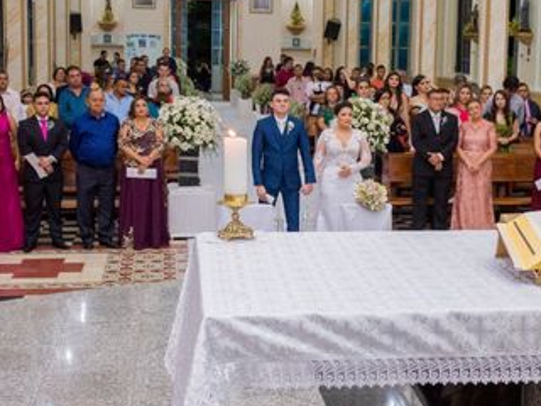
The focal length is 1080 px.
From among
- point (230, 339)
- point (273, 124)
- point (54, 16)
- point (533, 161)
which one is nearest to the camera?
point (230, 339)

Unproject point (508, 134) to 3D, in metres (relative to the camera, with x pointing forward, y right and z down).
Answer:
(12.20, 2.72, -0.78)

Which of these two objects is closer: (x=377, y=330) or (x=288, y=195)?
(x=377, y=330)

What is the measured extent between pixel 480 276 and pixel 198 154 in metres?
7.83

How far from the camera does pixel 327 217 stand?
968 centimetres

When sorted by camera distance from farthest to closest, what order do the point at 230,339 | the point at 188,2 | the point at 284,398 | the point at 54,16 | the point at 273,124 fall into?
the point at 188,2
the point at 54,16
the point at 273,124
the point at 284,398
the point at 230,339

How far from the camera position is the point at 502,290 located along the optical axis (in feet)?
11.0

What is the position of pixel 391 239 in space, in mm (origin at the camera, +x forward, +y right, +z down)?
(4210, 474, 143)

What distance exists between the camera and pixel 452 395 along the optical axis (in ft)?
11.6

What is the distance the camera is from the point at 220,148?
479 inches

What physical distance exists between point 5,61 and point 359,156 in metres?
10.4

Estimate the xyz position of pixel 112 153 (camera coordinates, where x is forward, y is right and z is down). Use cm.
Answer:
(1084, -156, -50)

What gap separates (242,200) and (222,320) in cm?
105

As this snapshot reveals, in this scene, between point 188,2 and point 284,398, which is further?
point 188,2

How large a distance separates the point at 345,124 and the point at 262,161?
32.3 inches

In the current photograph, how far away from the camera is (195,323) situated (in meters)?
3.35

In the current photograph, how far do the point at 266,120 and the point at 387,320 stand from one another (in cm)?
658

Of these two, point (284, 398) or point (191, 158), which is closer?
point (284, 398)

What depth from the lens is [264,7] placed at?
31571 mm

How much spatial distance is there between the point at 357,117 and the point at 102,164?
8.45ft

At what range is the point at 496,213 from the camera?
39.6 ft

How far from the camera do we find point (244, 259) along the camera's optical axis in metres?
3.82

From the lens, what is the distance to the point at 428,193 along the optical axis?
10.6 m
